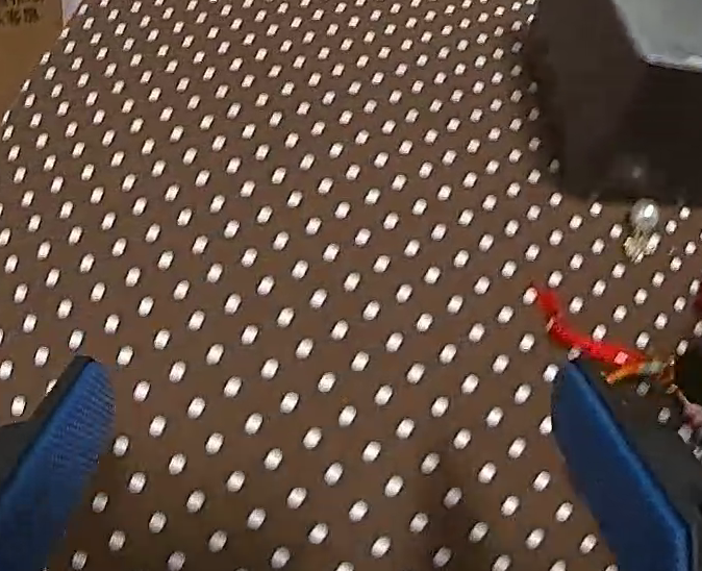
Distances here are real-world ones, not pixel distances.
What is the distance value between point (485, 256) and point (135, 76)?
0.151 metres

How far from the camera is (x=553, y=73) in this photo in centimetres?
23.4

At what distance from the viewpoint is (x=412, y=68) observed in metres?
0.250

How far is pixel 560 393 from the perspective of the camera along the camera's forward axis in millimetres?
114

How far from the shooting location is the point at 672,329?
19.9 centimetres

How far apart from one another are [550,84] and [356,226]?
0.336 feet

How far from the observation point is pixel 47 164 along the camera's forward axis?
0.677 feet

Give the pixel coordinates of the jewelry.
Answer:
[603,349]

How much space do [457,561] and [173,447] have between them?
0.266 feet

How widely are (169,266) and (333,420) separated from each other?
0.228 feet

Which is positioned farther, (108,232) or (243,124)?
(243,124)

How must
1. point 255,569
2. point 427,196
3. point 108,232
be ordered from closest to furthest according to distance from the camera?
point 255,569
point 108,232
point 427,196

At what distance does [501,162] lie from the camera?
22.9cm

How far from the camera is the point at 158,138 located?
0.718 feet

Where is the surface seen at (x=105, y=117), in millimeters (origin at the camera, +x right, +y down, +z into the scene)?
(-92, -61, 222)

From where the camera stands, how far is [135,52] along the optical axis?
24.0 centimetres

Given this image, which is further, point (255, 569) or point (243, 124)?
point (243, 124)

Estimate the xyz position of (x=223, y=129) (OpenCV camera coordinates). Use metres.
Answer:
(-0.046, -0.056, 0.223)
